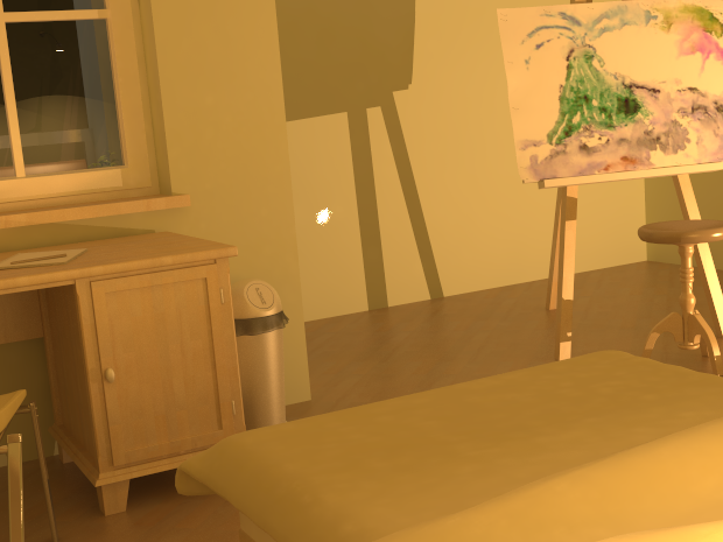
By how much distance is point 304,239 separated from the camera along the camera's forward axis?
214 inches

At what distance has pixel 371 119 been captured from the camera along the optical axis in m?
5.54

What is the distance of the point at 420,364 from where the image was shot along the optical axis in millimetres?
4381

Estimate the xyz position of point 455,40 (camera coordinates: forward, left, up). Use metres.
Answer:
(5.74, -0.52, 1.27)

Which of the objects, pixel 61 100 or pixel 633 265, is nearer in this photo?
pixel 61 100

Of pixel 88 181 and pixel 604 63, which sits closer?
pixel 88 181

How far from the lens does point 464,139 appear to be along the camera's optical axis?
5827 millimetres

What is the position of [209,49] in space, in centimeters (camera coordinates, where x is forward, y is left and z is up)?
(364, 54, 78)

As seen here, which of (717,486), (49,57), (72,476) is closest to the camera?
(717,486)

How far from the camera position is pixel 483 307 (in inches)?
216

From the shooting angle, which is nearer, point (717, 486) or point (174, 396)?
point (717, 486)

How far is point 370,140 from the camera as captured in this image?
5.55m

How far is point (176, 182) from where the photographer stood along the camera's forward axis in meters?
3.63

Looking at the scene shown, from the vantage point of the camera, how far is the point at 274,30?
3.75 m

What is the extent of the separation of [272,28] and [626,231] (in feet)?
11.2

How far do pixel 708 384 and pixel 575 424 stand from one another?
0.40 metres

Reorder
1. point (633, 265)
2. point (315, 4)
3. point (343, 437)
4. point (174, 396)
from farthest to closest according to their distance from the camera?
point (633, 265) > point (315, 4) > point (174, 396) > point (343, 437)

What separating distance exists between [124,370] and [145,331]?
0.40ft

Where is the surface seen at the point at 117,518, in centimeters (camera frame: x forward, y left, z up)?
(291, 69, -70)

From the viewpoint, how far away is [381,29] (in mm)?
5516

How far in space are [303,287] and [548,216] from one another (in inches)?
64.2

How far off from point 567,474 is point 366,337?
11.0ft

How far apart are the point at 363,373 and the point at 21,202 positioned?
1.55 metres
